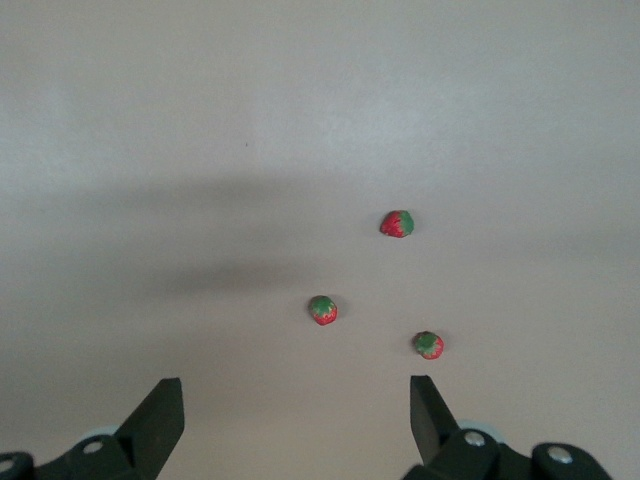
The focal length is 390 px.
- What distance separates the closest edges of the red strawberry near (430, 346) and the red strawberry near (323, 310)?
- ~10.8 centimetres
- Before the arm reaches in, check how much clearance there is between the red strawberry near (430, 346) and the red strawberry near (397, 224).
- ~12.8 centimetres
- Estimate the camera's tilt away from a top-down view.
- ~13°
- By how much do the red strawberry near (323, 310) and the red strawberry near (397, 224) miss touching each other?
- ~10.1 centimetres
